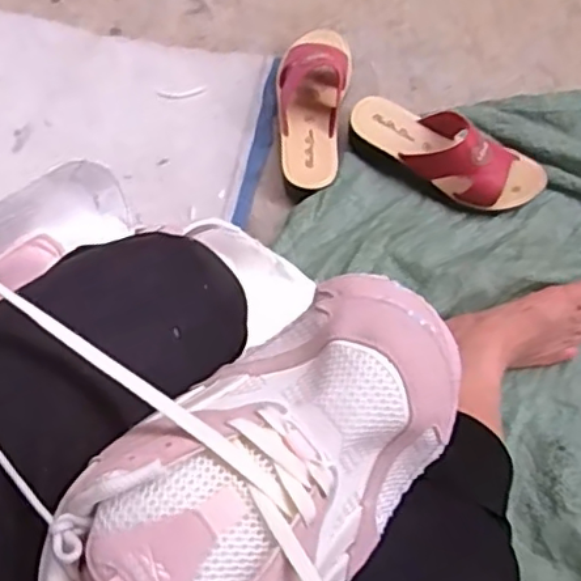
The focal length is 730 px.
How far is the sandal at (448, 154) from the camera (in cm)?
83.0
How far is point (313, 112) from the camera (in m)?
0.827
